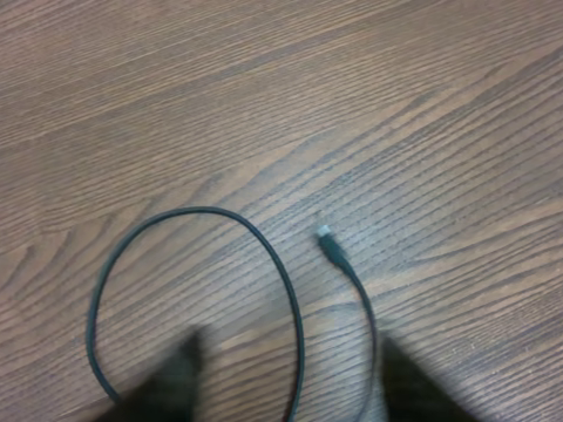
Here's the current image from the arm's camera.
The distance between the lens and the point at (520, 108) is 30.4 centimeters.
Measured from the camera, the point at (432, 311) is 25.5 centimeters away.
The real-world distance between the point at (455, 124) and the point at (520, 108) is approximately 5.8 centimeters.
